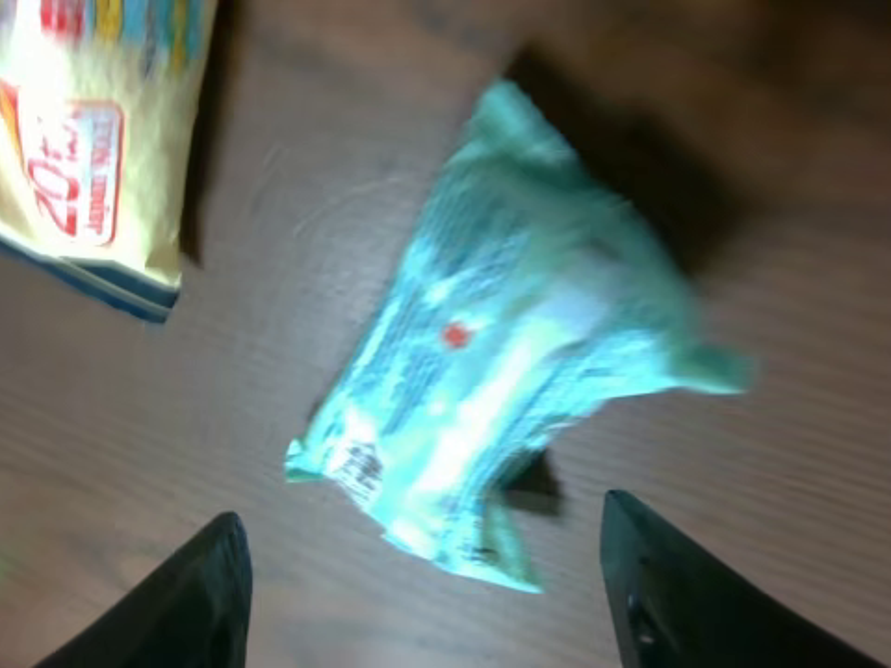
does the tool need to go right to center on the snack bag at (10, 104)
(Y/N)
N.
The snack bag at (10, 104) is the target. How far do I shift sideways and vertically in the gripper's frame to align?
Left: 7.9 cm, then up: 6.3 cm.
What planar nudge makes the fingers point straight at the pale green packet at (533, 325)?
Right: 2.5 cm, then up: 2.2 cm.
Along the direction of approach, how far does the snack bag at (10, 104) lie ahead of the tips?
~5.5 cm.
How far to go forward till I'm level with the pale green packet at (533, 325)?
~3.9 cm.
